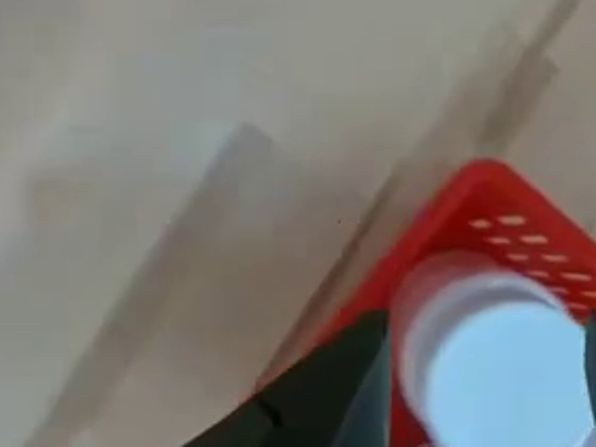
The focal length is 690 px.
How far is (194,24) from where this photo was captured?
0.641 ft

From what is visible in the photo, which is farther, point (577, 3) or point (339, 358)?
point (577, 3)

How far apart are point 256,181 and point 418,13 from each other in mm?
65

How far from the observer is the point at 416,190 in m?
0.196

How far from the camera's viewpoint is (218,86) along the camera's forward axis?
0.197 metres

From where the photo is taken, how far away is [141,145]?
19.9cm

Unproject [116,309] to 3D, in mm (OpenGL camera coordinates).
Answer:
(-48, -24, -203)

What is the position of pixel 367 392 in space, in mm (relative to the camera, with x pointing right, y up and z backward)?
(9, -20, -83)

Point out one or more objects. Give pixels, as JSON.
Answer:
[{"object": "bottle cap", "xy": [494, 373]}]

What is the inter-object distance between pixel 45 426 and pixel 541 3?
0.598ft

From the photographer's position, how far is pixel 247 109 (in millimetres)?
197

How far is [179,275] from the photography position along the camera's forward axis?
0.660 feet

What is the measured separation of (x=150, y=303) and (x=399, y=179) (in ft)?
0.251

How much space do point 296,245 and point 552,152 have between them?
0.258 feet

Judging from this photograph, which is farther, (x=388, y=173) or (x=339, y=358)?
(x=388, y=173)

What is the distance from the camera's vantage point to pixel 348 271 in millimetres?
199

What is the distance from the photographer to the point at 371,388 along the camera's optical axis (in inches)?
3.33

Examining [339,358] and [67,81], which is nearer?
[339,358]
